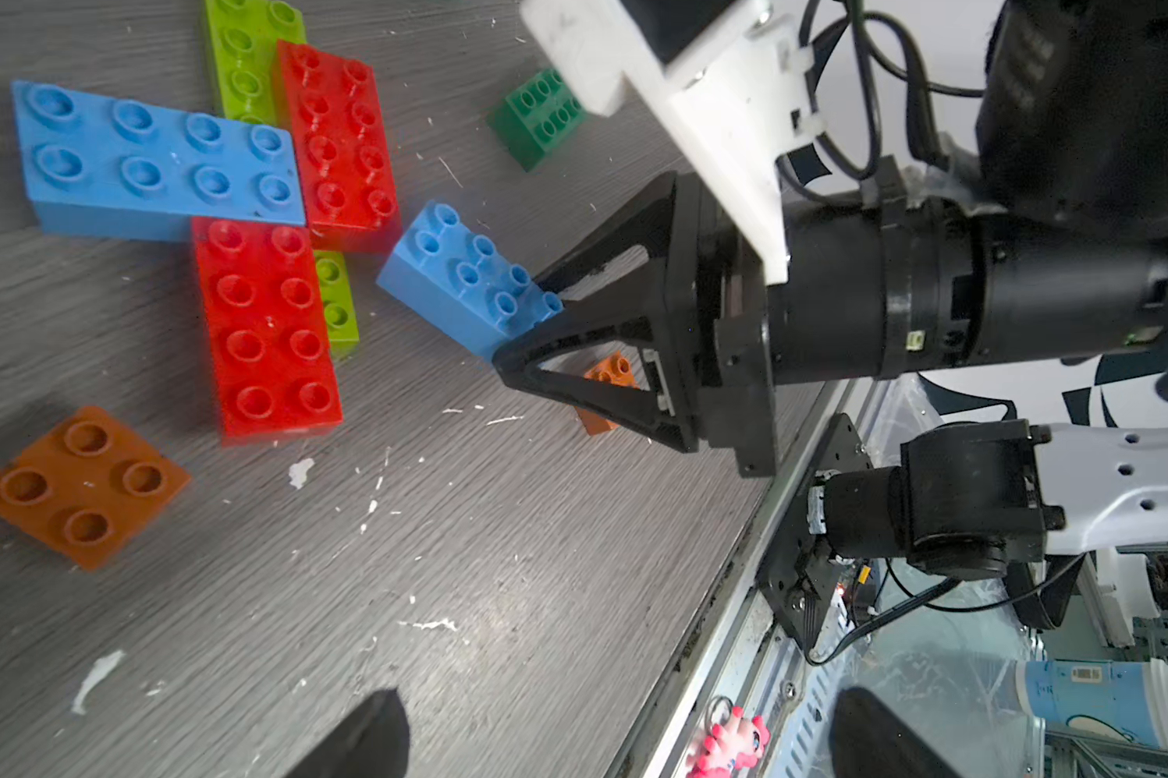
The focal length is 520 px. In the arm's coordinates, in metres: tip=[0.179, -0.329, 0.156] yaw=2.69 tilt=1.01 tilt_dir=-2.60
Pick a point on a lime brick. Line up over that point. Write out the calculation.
Lime brick: at (250, 19)
Spot straight below the gripper: (364, 662)
Gap right in the image ≈ -0.078 m
Gap up in the image ≈ 0.214 m
Image right, in the arm's axes = (cos(yaw), sin(yaw)) = (cos(2.69), sin(2.69)) = (-0.900, 0.436)
Image up, in the arm's axes = (-sin(yaw), cos(yaw)) = (-0.436, -0.900)
Move = gap right × image right + gap up × image up = -0.078 × (-0.900, 0.436) + 0.214 × (-0.436, -0.900) = (-0.023, -0.227) m
New position = tip + move = (0.179, -0.329) + (-0.023, -0.227) = (0.156, -0.556) m
Length of the move = √((-0.023)² + (-0.227)²) = 0.228 m
Lined up already (within 0.02 m)? 0.228 ≥ 0.02, so no
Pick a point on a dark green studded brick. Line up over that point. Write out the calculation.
Dark green studded brick: at (536, 117)
Spot straight below the gripper: (364, 662)
Gap right in the image ≈ 0.046 m
Gap up in the image ≈ 0.254 m
Image right, in the arm's axes = (cos(yaw), sin(yaw)) = (cos(2.69), sin(2.69)) = (-0.900, 0.436)
Image up, in the arm's axes = (-sin(yaw), cos(yaw)) = (-0.436, -0.900)
Move = gap right × image right + gap up × image up = 0.046 × (-0.900, 0.436) + 0.254 × (-0.436, -0.900) = (-0.152, -0.209) m
New position = tip + move = (0.179, -0.329) + (-0.152, -0.209) = (0.027, -0.538) m
Length of the move = √((-0.152)² + (-0.209)²) = 0.258 m
Lined up already (within 0.02 m)? 0.258 ≥ 0.02, so no
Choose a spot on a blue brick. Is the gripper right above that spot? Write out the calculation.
Blue brick: at (130, 165)
Spot straight below the gripper: (364, 662)
Gap right in the image ≈ -0.094 m
Gap up in the image ≈ 0.130 m
Image right, in the arm's axes = (cos(yaw), sin(yaw)) = (cos(2.69), sin(2.69)) = (-0.900, 0.436)
Image up, in the arm's axes = (-sin(yaw), cos(yaw)) = (-0.436, -0.900)
Move = gap right × image right + gap up × image up = -0.094 × (-0.900, 0.436) + 0.130 × (-0.436, -0.900) = (0.028, -0.158) m
New position = tip + move = (0.179, -0.329) + (0.028, -0.158) = (0.207, -0.487) m
Length of the move = √(0.028² + (-0.158)²) = 0.160 m
Lined up (within 0.02 m)? 0.160 ≥ 0.02, so no
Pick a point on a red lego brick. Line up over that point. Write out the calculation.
Red lego brick: at (255, 259)
Spot straight below the gripper: (364, 662)
Gap right in the image ≈ -0.061 m
Gap up in the image ≈ 0.117 m
Image right, in the arm's axes = (cos(yaw), sin(yaw)) = (cos(2.69), sin(2.69)) = (-0.900, 0.436)
Image up, in the arm's axes = (-sin(yaw), cos(yaw)) = (-0.436, -0.900)
Move = gap right × image right + gap up × image up = -0.061 × (-0.900, 0.436) + 0.117 × (-0.436, -0.900) = (0.004, -0.132) m
New position = tip + move = (0.179, -0.329) + (0.004, -0.132) = (0.183, -0.461) m
Length of the move = √(0.004² + (-0.132)²) = 0.132 m
Lined up already (within 0.02 m)? 0.132 ≥ 0.02, so no
